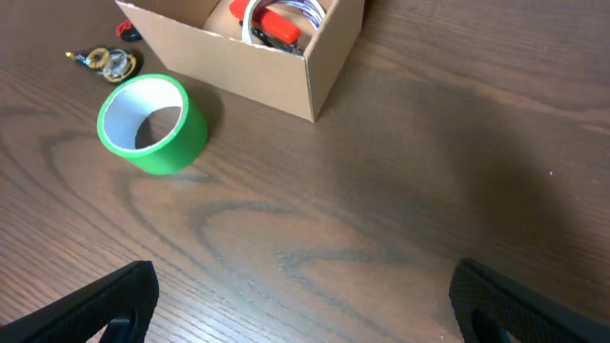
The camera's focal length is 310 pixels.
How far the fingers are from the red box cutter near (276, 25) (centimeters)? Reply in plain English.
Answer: The red box cutter near (276, 25) sits 29.0 centimetres from the gripper's fingertips.
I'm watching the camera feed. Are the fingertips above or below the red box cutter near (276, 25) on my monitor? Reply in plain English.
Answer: The fingertips appear below the red box cutter near (276, 25) in the photo.
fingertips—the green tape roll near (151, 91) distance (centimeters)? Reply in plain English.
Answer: The gap from the gripper tips to the green tape roll near (151, 91) is around 29.4 centimetres.
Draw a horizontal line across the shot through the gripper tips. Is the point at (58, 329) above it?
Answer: No.
